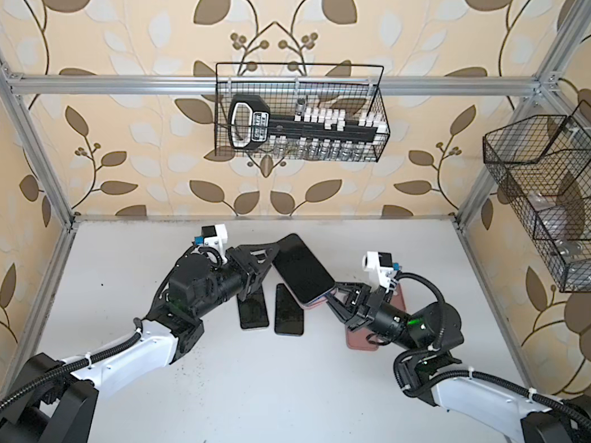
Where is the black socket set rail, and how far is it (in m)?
(252, 121), 0.842 m
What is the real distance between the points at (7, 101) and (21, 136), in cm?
9.3
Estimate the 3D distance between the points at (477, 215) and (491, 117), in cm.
30.7
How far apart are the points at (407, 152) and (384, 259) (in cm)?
48.8
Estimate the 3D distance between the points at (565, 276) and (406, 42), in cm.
55.7
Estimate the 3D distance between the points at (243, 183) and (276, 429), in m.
0.649
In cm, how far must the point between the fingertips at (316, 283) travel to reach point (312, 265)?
3.3
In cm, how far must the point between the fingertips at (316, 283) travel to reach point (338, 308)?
5.9
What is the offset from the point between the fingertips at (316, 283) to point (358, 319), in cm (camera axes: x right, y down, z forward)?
5.9, 5.5, -5.1
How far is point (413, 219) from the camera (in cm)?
123.3
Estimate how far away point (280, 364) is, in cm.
95.1
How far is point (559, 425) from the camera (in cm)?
44.6
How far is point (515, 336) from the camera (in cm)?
103.3
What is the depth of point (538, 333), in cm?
96.9
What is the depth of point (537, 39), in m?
0.868
